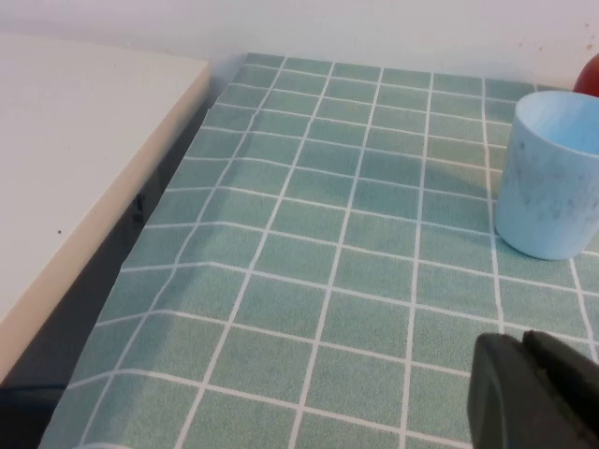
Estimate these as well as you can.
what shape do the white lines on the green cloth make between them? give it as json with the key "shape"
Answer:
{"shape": "rectangle"}
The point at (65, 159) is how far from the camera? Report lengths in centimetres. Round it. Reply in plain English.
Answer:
Roughly 44cm.
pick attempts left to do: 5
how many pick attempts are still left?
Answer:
5 pick attempts
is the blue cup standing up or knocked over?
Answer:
it's standing upright.
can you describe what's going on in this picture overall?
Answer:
a green cloth with a grid of white lines is spread over a flat surface, with a light blue cup sitting on it near the right side. a pale, cream-coloured surface runs along the left, and a bit of something red peeks in at the top right. a dark gripper tip pokes in from the bottom right corner.
